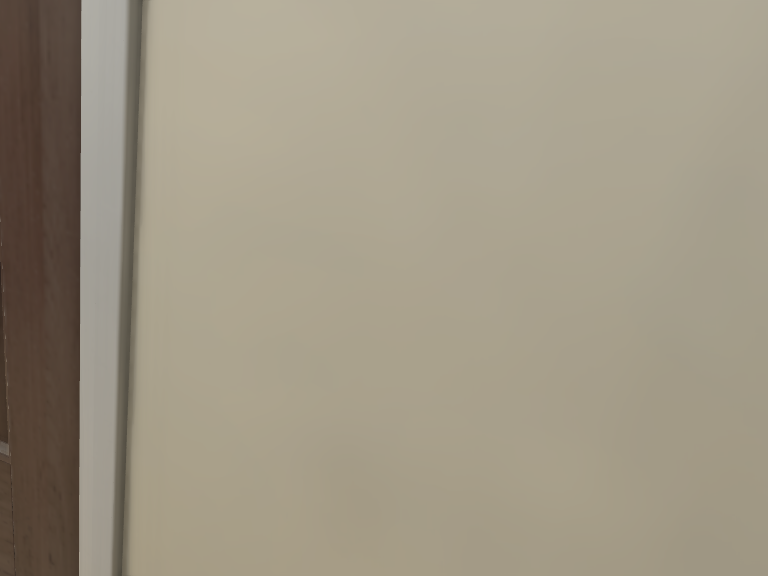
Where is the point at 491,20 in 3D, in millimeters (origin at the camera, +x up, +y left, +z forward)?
(178, -72, 271)

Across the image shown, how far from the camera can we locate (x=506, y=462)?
32.8 centimetres

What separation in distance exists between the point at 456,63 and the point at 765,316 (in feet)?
0.87

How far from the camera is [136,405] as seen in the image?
413 millimetres

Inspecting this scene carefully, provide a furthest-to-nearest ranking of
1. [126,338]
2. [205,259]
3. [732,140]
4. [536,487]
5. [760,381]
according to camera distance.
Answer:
[126,338] → [205,259] → [536,487] → [760,381] → [732,140]

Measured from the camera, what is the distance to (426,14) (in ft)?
0.92

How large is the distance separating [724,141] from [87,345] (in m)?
0.54

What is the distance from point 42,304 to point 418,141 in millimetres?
417

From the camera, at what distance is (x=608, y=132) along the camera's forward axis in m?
0.27

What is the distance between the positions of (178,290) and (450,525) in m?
0.32

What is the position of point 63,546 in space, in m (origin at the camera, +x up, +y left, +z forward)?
(-0.310, 0.384, 0.487)

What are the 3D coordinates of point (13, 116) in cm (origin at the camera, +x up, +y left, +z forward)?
(16.2, 34.9, 38.3)

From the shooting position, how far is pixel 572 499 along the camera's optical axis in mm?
321

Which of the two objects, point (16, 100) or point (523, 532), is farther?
point (16, 100)

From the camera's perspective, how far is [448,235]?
305 millimetres

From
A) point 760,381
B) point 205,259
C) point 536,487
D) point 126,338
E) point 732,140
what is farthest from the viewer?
point 126,338

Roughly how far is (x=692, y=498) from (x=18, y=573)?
757 mm

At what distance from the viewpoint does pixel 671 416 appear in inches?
11.47

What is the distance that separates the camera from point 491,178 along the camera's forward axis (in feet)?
0.95

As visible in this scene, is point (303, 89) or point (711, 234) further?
point (303, 89)

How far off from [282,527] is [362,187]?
333 mm

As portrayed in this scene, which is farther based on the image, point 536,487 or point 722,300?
point 536,487

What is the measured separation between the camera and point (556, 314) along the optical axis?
0.30 m
